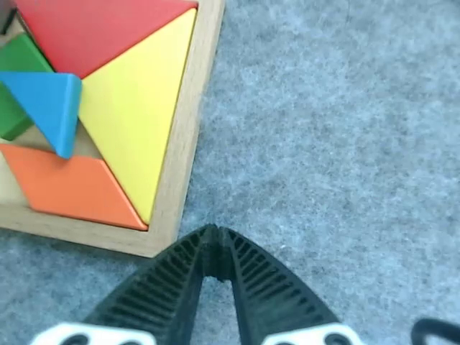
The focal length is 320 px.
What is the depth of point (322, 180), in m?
0.137
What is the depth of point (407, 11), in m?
0.145
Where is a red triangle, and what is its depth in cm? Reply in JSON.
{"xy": [80, 35], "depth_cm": 14.1}
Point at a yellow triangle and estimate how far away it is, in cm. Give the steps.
Position in the image: (130, 95)
Opposite edges: (82, 96), (172, 116)
Span in pixels = sqrt((172 - 82)**2 + (116 - 96)**2) = 92 px
True span ~ 3.9 cm
Depth = focal length * true span / span in pixels = 320 * 3.9 / 92 = 13.6 cm
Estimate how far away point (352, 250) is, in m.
0.133
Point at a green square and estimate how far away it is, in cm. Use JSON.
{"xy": [19, 55], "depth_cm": 14.1}
